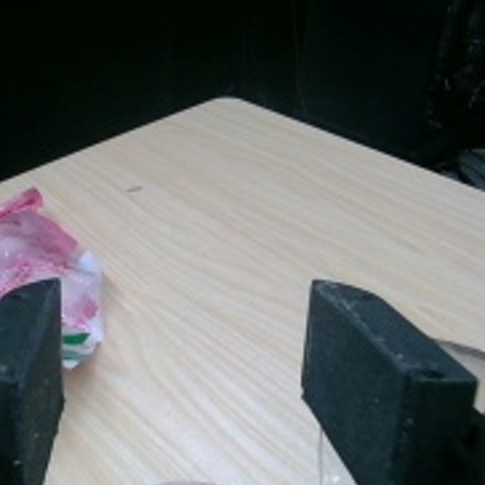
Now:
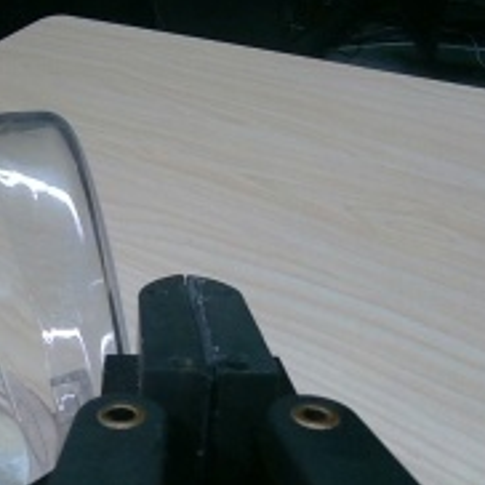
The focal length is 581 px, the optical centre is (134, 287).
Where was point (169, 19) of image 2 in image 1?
[309, 97]
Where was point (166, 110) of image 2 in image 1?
[340, 220]
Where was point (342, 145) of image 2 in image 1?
out of view
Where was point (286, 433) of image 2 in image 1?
on the gripper
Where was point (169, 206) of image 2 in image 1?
hidden
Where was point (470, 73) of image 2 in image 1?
out of view
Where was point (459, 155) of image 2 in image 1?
out of view
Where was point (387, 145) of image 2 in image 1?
out of view
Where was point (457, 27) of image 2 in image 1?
out of view
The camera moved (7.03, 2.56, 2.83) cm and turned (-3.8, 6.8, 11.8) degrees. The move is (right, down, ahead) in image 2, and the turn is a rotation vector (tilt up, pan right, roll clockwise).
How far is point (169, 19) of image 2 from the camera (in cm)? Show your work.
Same point in image 1: (309, 97)
Lens distortion: small
With the camera's turn undone = (309, 97) rotated by (3.8, -6.8, -11.8) degrees = (194, 34)
Parallax in x = 194 − 169 = 25 px
Pixels from centre = 194 − 134 = 60 px
Depth = (focal length × move right − pixels from centre × move ahead) ÷ parallax = (581 × 7.03 − 60 × 2.83) ÷ 25 = (4084.43 − 169.8) ÷ 25 = 3914.63 ÷ 25 = 156.6 cm
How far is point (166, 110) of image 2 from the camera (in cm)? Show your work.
Same point in image 1: (340, 220)
Lens distortion: small
With the camera's turn undone = (340, 220) rotated by (3.8, -6.8, -11.8) degrees = (246, 151)
Parallax in x = 246 − 166 = 80 px
Pixels from centre = 246 − 134 = 112 px
Depth = (focal length × move right − pixels from centre × move ahead) ÷ parallax = (581 × 7.03 − 112 × 2.83) ÷ 80 = (4084.43 − 316.96) ÷ 80 = 3767.47 ÷ 80 = 47.1 cm
